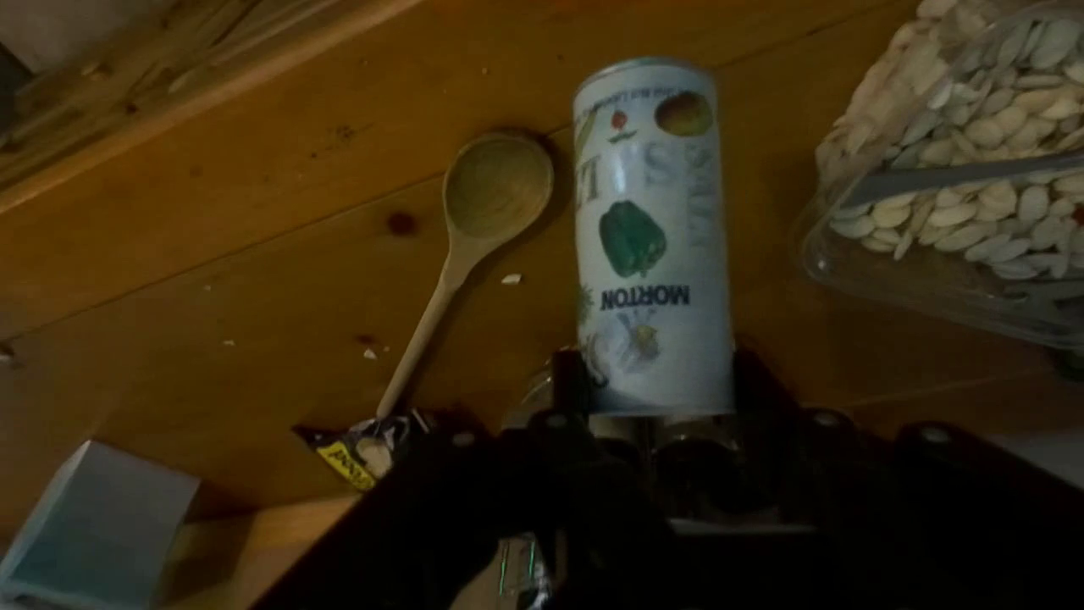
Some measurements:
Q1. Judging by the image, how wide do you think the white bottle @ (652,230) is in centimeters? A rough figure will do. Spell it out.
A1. four centimetres

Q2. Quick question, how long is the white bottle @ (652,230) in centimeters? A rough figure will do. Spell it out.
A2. nine centimetres

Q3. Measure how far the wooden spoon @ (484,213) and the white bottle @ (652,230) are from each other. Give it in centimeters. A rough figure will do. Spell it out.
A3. twenty centimetres

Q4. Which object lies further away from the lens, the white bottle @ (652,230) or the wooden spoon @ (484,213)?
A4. the wooden spoon

